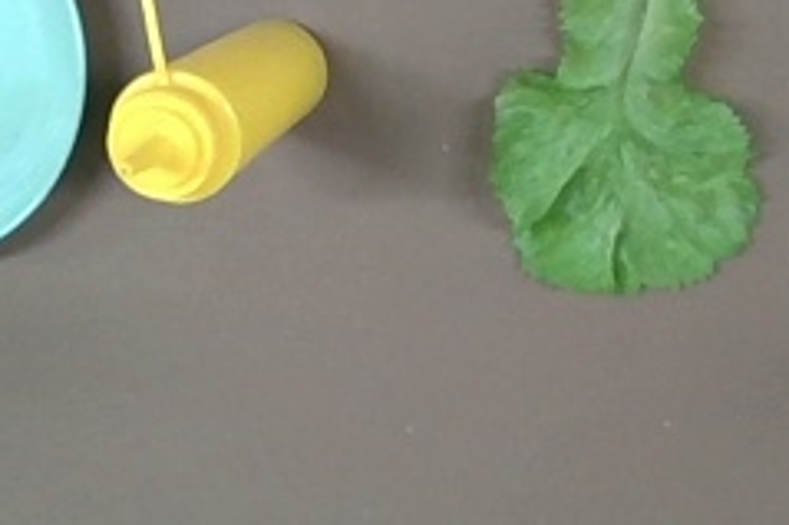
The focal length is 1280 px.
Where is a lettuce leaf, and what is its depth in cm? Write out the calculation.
Pixel: (632, 120)
Opposite edges: (493, 146), (708, 95)
Size in the image = sqrt((708 - 493)^2 + (146 - 95)^2) = 221 px
Actual size ≈ 9.5 cm
Depth = focal length * actual size / size in the image = 1280 * 9.5 / 221 = 55.0 cm
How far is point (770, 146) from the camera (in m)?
0.561
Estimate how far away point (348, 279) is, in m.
0.596
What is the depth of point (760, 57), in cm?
55.3
